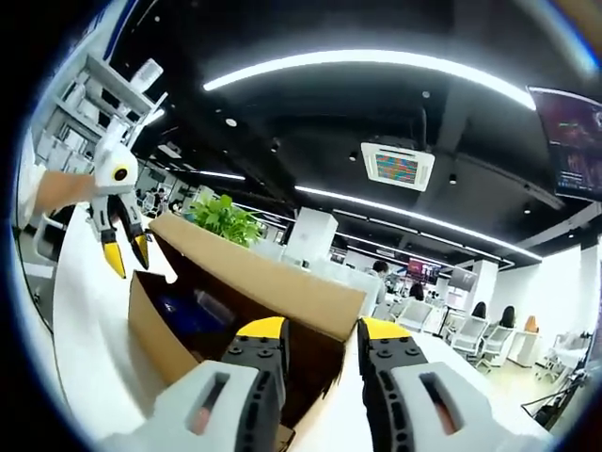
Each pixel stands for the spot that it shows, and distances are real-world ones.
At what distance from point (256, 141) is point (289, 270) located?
3797 millimetres

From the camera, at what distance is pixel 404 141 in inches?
86.29

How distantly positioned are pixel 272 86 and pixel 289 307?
2.744 m

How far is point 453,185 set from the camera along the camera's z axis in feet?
8.535

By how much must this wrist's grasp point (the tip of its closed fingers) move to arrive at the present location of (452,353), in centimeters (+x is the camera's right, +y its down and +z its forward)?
(56.9, 47.5, 43.8)

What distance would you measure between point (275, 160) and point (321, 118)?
1.718 metres

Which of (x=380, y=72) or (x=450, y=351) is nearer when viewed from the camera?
(x=450, y=351)

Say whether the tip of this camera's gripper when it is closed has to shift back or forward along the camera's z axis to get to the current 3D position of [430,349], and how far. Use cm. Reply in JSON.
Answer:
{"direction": "forward", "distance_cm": 47.2}

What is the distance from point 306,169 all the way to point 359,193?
119.5 cm

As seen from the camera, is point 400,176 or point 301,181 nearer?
point 400,176

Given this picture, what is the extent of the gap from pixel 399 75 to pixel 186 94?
3303 mm

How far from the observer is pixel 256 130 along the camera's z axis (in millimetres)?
3049

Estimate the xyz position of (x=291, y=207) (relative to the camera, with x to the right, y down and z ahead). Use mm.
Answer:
(-700, -588, 5400)

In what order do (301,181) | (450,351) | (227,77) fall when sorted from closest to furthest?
(450,351) < (227,77) < (301,181)

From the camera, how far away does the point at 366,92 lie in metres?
1.788

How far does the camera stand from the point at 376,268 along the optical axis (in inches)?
108.99

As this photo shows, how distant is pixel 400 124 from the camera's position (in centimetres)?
203.5

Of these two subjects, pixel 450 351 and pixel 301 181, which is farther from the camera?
pixel 301 181

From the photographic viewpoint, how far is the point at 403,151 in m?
2.090

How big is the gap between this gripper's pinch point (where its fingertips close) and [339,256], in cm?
536.1

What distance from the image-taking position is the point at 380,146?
2193 millimetres

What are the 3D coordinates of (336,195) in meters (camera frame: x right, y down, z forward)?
(0.434, -0.743, 4.330)

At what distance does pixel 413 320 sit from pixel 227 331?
2748 mm

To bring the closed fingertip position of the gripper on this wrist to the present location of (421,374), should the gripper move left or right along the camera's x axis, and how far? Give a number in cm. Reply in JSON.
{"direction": "right", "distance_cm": 2.5}

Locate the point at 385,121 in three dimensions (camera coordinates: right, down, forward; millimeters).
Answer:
(844, -1330, 2078)

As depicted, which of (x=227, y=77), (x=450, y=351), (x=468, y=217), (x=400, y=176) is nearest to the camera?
(x=450, y=351)

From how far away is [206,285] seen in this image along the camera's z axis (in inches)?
10.97
